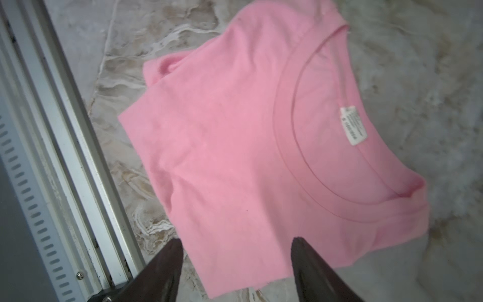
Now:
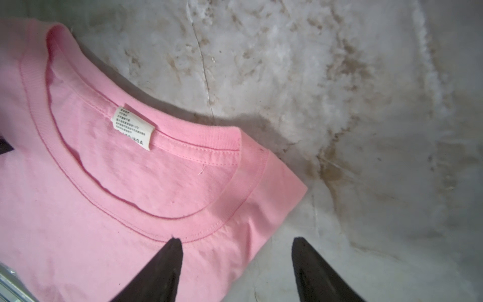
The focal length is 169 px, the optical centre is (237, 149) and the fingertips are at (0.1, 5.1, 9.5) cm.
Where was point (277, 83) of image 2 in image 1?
[445, 169]
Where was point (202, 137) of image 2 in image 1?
[394, 166]
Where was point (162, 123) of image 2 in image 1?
[373, 138]
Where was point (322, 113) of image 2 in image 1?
[455, 201]
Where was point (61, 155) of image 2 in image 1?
[284, 97]
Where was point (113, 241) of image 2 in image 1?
[271, 179]
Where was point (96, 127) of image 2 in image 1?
[329, 103]
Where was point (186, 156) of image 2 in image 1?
[375, 167]
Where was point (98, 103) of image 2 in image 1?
[341, 92]
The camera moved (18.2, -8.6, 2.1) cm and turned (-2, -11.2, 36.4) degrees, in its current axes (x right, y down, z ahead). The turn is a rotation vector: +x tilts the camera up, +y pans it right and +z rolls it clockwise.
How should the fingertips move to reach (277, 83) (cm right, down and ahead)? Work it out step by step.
Same point in image 1: (445, 169)
Lens distortion: small
Without the rotation = (445, 169) rotated by (2, 11.2, -36.4) degrees = (513, -15)
Parallax in x = 513 - 277 = 236 px
Pixels from centre = 513 - 237 = 276 px
Depth = (focal length * move right - pixels from centre * move ahead) / parallax = (169 * 18.2 - 276 * 2.1) / 236 = (3075.8 - 579.6) / 236 = 2496.2 / 236 = 10.6 cm
Right of the camera: about 2.5 cm
Down from the camera: about -3.8 cm
Offset = (right, down, depth) - fingertips = (2.5, -3.8, 10.6) - (0.1, 5.1, 9.5) = (2.4, -8.9, 1.1) cm
If I closed now, would that point be between the fingertips? no
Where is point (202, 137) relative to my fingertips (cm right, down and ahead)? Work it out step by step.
Same point in image 1: (394, 166)
Lens distortion: small
Without the rotation = (394, 166) rotated by (2, 11.2, -36.4) degrees = (440, 32)
Parallax in x = 440 - 202 = 238 px
Pixels from centre = 440 - 237 = 203 px
Depth = (focal length * move right - pixels from centre * move ahead) / parallax = (169 * 18.2 - 203 * 2.1) / 238 = (3075.8 - 426.3) / 238 = 2649.5 / 238 = 11.1 cm
Right of the camera = (x - centre x) * depth / focal length = (202 - 237) * 11.1 / 169 = -2.3 cm
Down from the camera = (y - centre y) * depth / focal length = (137 - 149) * 11.1 / 169 = -0.8 cm
Offset = (right, down, depth) - fingertips = (-2.3, -0.8, 11.1) - (0.1, 5.1, 9.5) = (-2.4, -5.9, 1.6) cm
If I closed now, would that point be between the fingertips? no
